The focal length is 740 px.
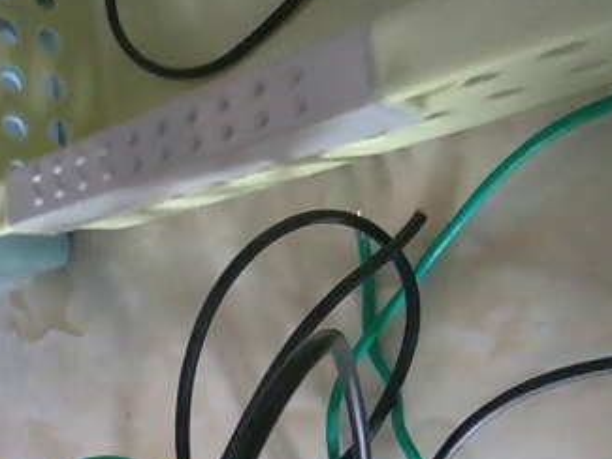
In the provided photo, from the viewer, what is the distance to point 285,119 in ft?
0.334

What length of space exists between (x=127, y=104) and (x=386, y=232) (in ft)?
0.328

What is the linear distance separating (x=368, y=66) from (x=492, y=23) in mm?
15

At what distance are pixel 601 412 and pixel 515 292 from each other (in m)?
0.030

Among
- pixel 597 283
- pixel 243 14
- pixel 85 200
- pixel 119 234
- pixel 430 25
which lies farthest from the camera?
pixel 119 234

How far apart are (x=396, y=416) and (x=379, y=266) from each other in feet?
0.123

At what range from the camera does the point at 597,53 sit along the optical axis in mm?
129

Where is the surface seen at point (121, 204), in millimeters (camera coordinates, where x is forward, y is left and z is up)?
(129, 33, 5)

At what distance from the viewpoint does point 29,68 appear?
21.9cm

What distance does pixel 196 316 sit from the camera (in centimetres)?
21.8

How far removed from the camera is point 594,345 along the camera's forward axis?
0.522 feet

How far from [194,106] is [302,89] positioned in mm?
19

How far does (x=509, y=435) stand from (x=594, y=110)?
2.80 inches

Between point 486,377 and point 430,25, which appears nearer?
point 430,25

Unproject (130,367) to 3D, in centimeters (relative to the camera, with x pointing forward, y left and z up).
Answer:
(23.5, 5.7, -4.5)

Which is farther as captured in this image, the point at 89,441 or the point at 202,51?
the point at 89,441

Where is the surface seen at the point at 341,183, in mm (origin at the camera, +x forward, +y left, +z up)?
(194, -9, 12)

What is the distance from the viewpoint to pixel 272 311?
8.06 inches

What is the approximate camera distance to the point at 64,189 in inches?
5.01

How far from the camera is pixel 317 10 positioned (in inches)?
7.78

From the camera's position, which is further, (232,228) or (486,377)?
(232,228)

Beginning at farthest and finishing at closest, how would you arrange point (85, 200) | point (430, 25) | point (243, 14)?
1. point (243, 14)
2. point (85, 200)
3. point (430, 25)

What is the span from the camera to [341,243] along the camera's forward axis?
193 mm
